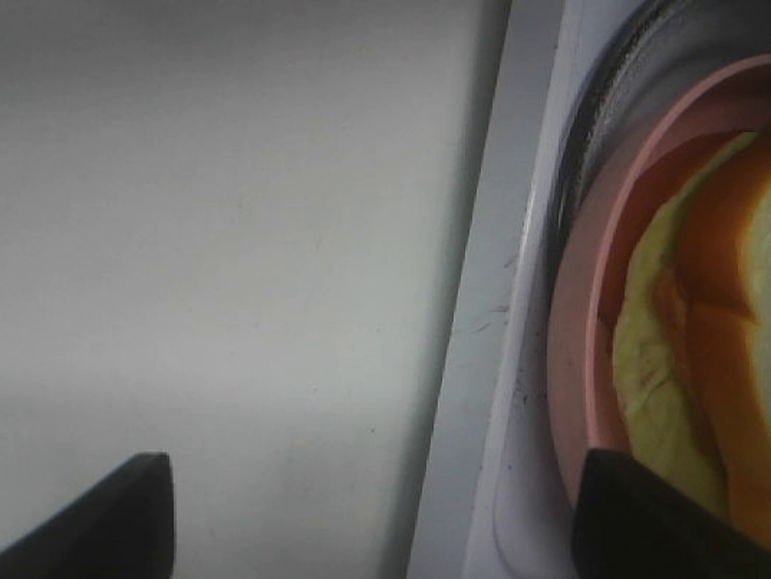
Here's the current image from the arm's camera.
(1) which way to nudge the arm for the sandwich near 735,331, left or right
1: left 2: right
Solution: 2: right
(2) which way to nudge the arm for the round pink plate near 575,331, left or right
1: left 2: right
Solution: 2: right
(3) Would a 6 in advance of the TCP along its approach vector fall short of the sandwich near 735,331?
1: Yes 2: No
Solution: 2: No
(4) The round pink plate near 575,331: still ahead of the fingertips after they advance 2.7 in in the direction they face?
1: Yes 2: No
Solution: 1: Yes
